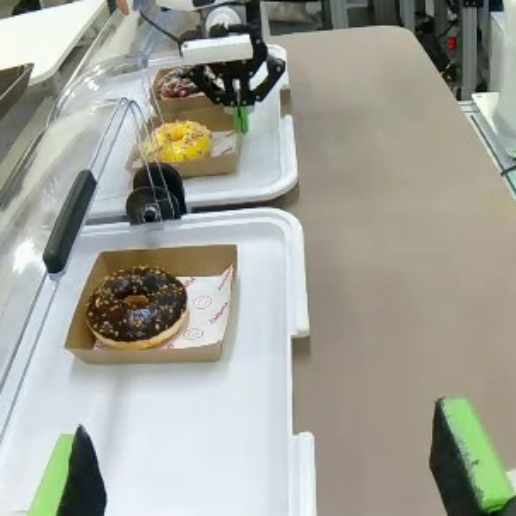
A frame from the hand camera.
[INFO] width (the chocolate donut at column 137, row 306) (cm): 9.0
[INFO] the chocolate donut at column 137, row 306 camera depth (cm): 55.3
